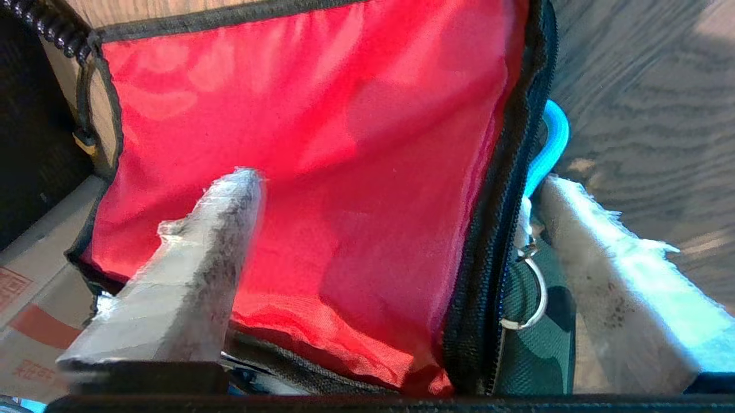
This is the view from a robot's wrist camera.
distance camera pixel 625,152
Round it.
21 centimeters
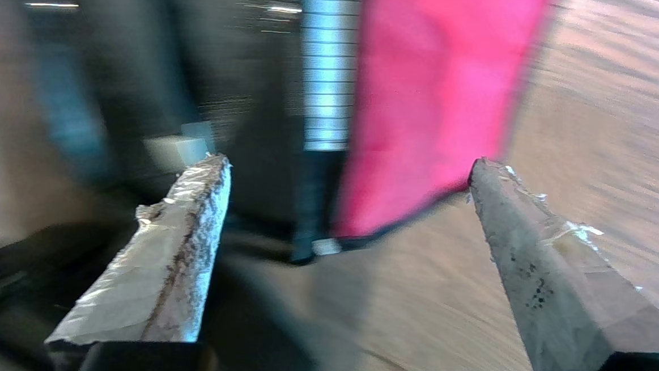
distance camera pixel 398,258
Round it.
37 centimeters
